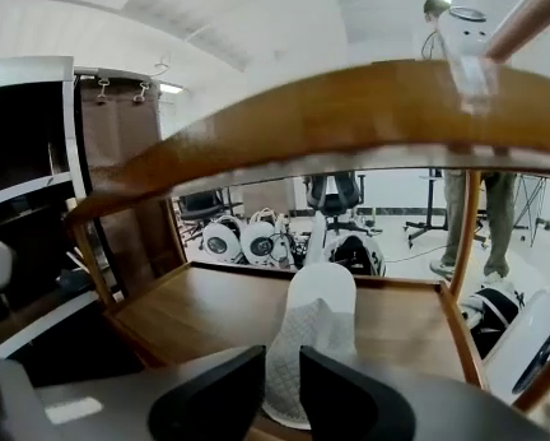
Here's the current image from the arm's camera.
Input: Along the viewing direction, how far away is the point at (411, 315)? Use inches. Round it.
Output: 9 inches
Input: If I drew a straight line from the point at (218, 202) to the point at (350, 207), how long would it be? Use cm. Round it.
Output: 173 centimetres
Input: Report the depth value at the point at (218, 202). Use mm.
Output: 2612 millimetres
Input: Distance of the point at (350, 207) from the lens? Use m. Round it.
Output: 1.67 metres
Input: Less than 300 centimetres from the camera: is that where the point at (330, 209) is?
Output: yes
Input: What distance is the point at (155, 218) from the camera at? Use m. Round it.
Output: 0.57 metres
